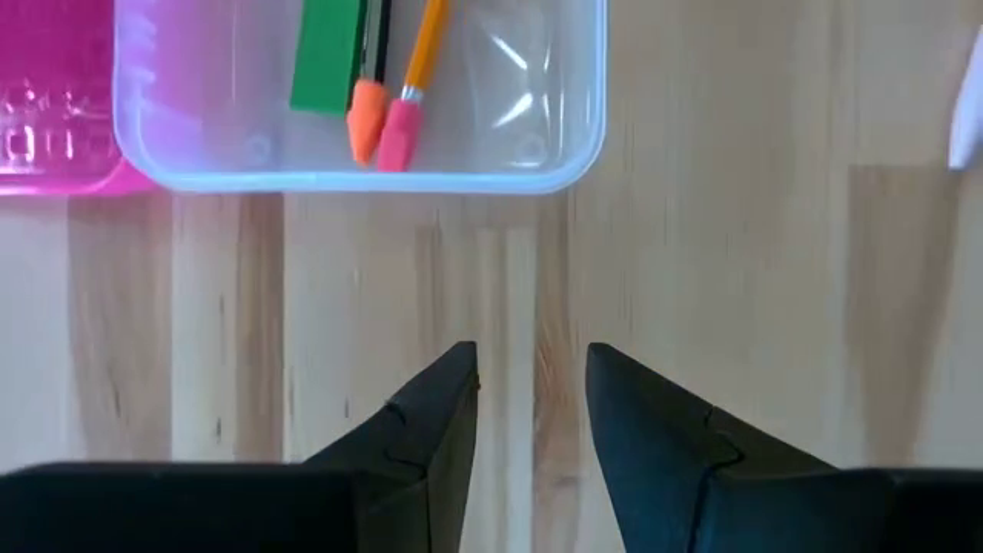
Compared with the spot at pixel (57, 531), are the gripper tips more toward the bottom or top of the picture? top
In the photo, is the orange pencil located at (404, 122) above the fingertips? yes
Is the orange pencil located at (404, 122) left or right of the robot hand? left
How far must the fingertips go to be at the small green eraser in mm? 120
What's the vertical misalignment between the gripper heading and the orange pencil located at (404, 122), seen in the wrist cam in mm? up 49
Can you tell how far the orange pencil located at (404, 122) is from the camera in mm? 156
